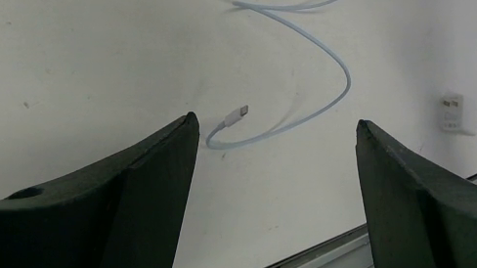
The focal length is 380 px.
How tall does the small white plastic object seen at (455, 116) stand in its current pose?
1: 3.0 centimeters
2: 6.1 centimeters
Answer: 1
